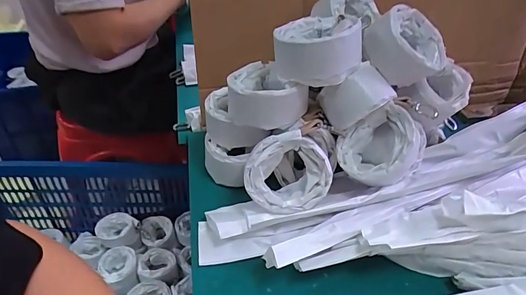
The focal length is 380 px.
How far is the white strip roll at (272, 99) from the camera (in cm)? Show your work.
Opposite edges: (228, 95), (308, 95)
Physical size: about 9.7 cm
Size in the image = 308 - 228 = 80 px
Distance = focal length * physical size / size in the image = 380 * 9.7 / 80 = 46.1 cm
